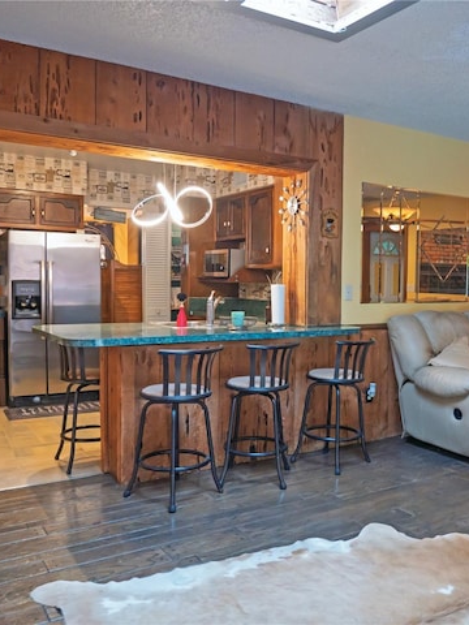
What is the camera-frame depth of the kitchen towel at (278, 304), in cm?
441.8
